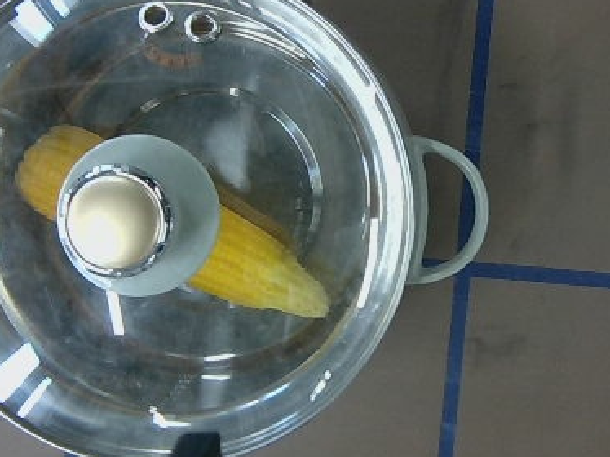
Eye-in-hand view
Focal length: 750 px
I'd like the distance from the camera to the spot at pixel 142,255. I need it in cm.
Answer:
30.4 cm
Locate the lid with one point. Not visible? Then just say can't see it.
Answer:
114,226
